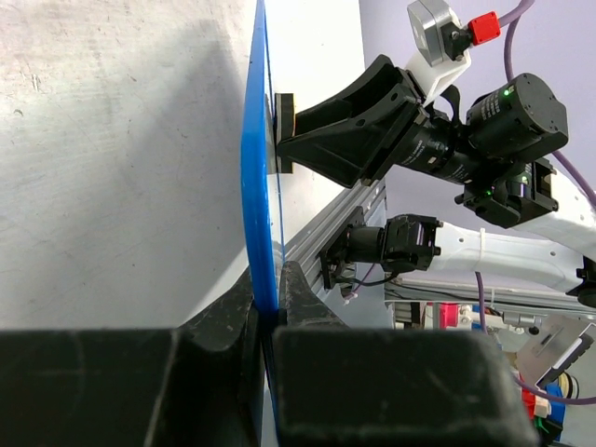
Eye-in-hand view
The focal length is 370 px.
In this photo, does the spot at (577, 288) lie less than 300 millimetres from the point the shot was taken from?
no
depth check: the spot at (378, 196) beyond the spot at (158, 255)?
yes
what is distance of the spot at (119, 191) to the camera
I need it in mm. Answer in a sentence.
That's 241 millimetres.
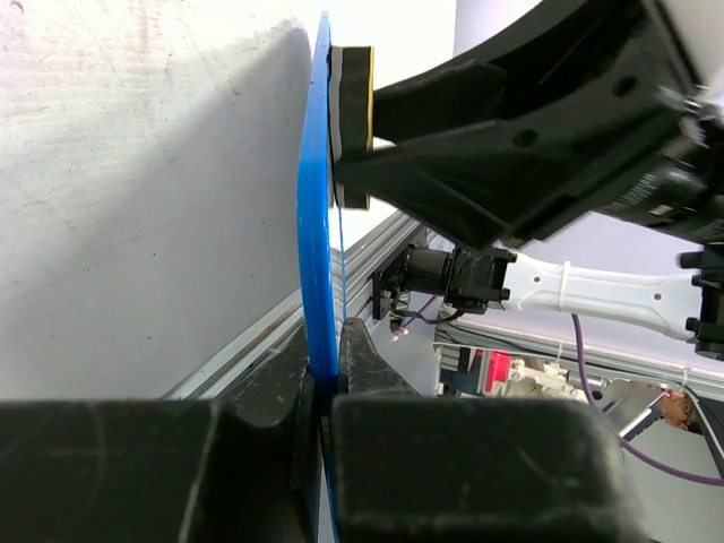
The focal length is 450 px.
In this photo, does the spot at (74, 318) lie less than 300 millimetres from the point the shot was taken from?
yes
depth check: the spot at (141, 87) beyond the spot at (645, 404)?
no
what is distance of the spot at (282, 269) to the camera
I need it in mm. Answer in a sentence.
That's 344 millimetres.
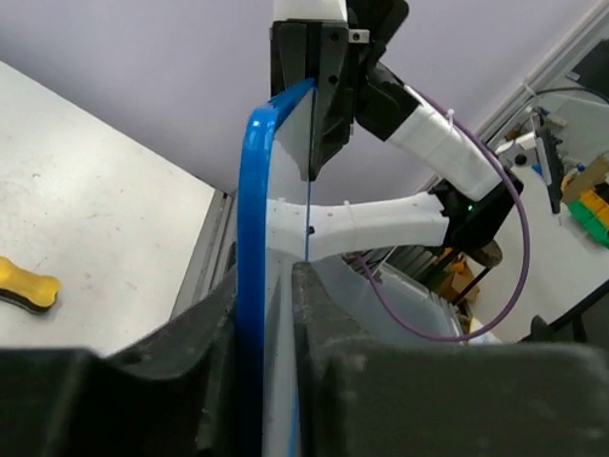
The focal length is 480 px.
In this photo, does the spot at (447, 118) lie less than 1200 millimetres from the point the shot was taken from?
yes
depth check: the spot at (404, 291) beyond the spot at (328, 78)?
yes
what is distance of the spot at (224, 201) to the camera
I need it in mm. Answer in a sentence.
That's 844 millimetres.
